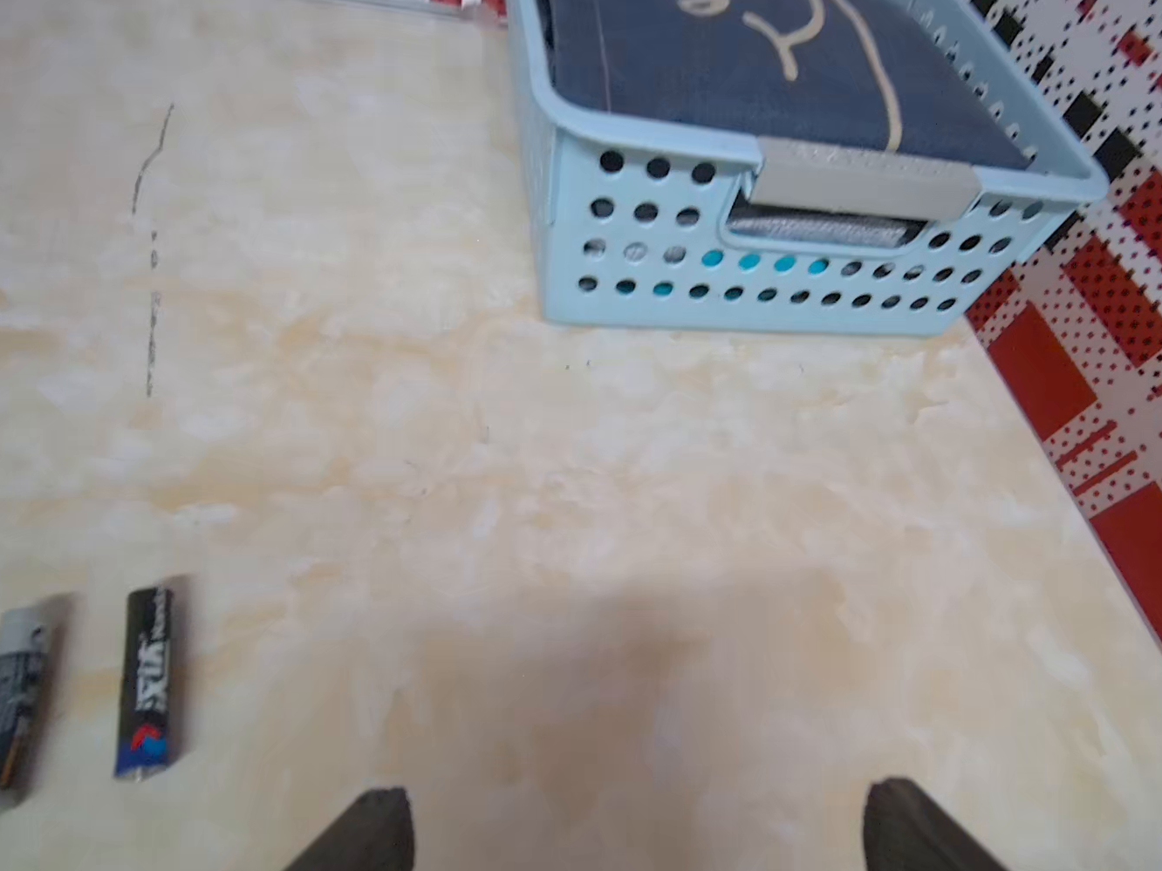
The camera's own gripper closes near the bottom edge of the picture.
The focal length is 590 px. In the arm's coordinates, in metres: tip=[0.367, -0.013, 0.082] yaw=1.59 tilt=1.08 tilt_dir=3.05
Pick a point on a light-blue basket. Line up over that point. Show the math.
Light-blue basket: pixel (749, 282)
Spot straight below the gripper: (582, 869)
Offset right in the image ~ 0.051 m
Offset up in the image ~ 0.184 m
Image right, in the arm's axes = (cos(yaw), sin(yaw)) = (cos(1.59), sin(1.59)) = (-0.019, 1.000)
Image up, in the arm's axes = (-sin(yaw), cos(yaw)) = (-1.000, -0.019)
Move = offset right * image right + offset up * image up = 0.051 * (-0.019, 1.000) + 0.184 * (-1.000, -0.019) = (-0.185, 0.048) m
Target = tip + move = (0.367, -0.013) + (-0.185, 0.048) = (0.182, 0.035) m
Distance to move = sqrt((-0.185)**2 + 0.048**2) = 0.191 m
Already lined up (within 0.02 m)? 0.191 >= 0.02, so no
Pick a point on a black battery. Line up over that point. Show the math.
Black battery: pixel (150, 681)
Spot straight below the gripper: (582, 869)
Offset right in the image ~ -0.110 m
Offset up in the image ~ 0.034 m
Image right, in the arm's axes = (cos(yaw), sin(yaw)) = (cos(1.59), sin(1.59)) = (-0.019, 1.000)
Image up, in the arm's axes = (-sin(yaw), cos(yaw)) = (-1.000, -0.019)
Move = offset right * image right + offset up * image up = -0.110 * (-0.019, 1.000) + 0.034 * (-1.000, -0.019) = (-0.032, -0.111) m
Target = tip + move = (0.367, -0.013) + (-0.032, -0.111) = (0.335, -0.124) m
Distance to move = sqrt((-0.032)**2 + (-0.111)**2) = 0.116 m
Already lined up (within 0.02 m)? 0.116 >= 0.02, so no
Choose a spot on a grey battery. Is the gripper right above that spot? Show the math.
Grey battery: pixel (5, 707)
Spot straight below the gripper: (582, 869)
Offset right in the image ~ -0.138 m
Offset up in the image ~ 0.027 m
Image right, in the arm's axes = (cos(yaw), sin(yaw)) = (cos(1.59), sin(1.59)) = (-0.019, 1.000)
Image up, in the arm's axes = (-sin(yaw), cos(yaw)) = (-1.000, -0.019)
Move = offset right * image right + offset up * image up = -0.138 * (-0.019, 1.000) + 0.027 * (-1.000, -0.019) = (-0.024, -0.139) m
Target = tip + move = (0.367, -0.013) + (-0.024, -0.139) = (0.343, -0.152) m
Distance to move = sqrt((-0.024)**2 + (-0.139)**2) = 0.141 m
Lined up (within 0.02 m)? 0.141 >= 0.02, so no
